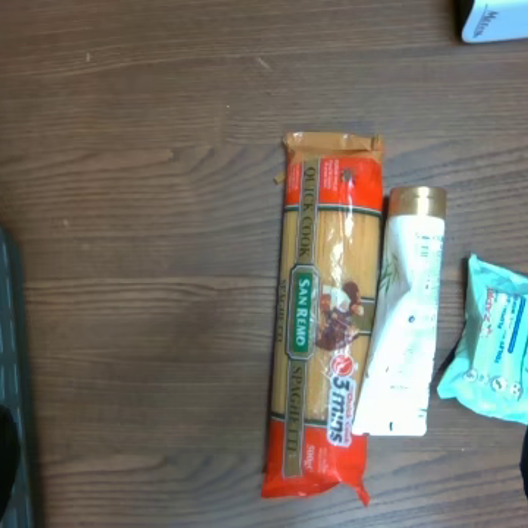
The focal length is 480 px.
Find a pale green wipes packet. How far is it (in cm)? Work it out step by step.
Pixel: (490, 380)
Edge pixels: (482, 414), (517, 275)
Apparent size = sqrt((517 - 482)^2 + (414 - 275)^2) = 143 px
True size: about 12.4 cm
Depth = focal length * true size / apparent size = 480 * 12.4 / 143 = 41.6 cm
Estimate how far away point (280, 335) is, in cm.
41.8
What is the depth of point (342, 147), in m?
0.42
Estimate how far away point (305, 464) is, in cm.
38.9
